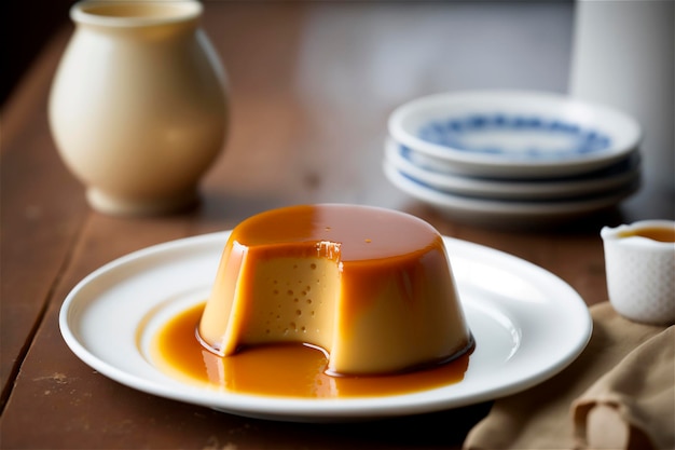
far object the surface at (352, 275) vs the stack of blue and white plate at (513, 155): The stack of blue and white plate at (513, 155).
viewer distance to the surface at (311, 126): 112 cm.
